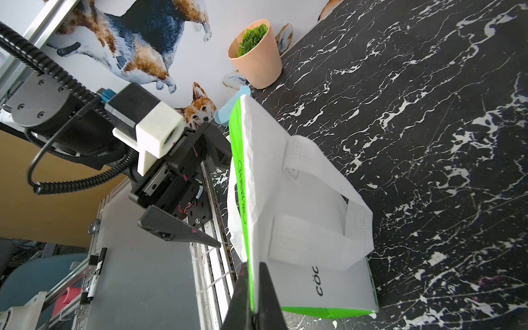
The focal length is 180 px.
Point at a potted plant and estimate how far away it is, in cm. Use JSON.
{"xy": [257, 63], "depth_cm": 49.0}
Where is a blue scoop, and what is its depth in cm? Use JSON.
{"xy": [222, 115], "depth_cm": 61.6}
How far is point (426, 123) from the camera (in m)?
0.300
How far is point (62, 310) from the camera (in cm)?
60.6
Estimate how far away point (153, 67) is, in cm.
56.1
